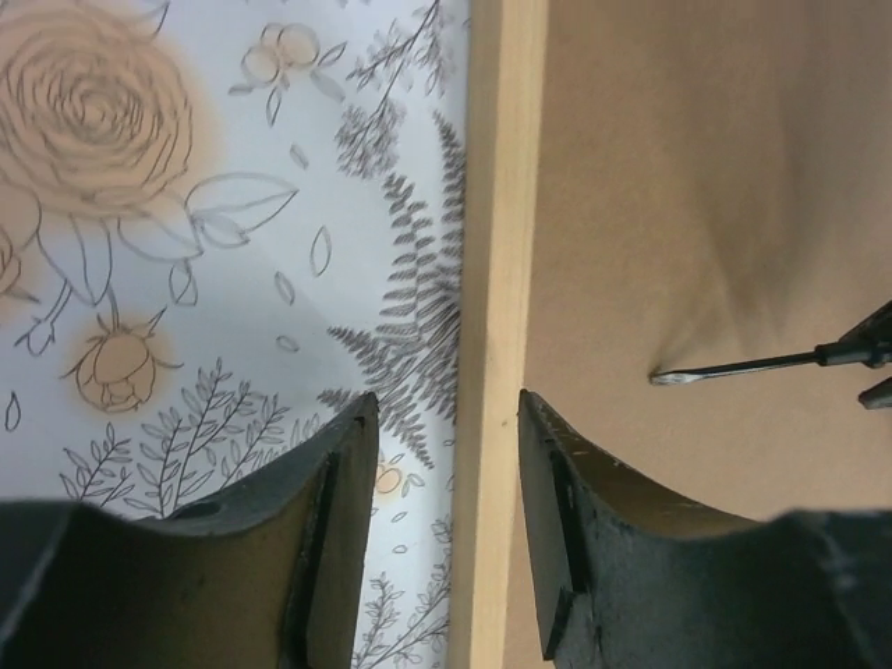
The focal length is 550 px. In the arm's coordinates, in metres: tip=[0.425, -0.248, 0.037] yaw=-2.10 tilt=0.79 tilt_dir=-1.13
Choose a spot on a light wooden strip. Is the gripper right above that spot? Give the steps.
Light wooden strip: pixel (506, 28)
Where the gripper would land: (408, 383)
Error right in the picture: about 0.027 m
Error up in the picture: about 0.101 m
Picture right, in the arm's axes = (cos(yaw), sin(yaw)) = (cos(-2.10), sin(-2.10)) = (-0.505, -0.863)
Picture up, in the arm's axes = (-sin(yaw), cos(yaw)) = (0.863, -0.505)
Move = error right * picture right + error up * picture up = 0.027 * (-0.505, -0.863) + 0.101 * (0.863, -0.505) = (0.074, -0.074) m
Goal = tip + move = (0.425, -0.248) + (0.074, -0.074) = (0.499, -0.322) m
Distance to move = sqrt(0.074^2 + (-0.074)^2) = 0.105 m
Lined up (within 0.02 m)? 0.105 >= 0.02, so no
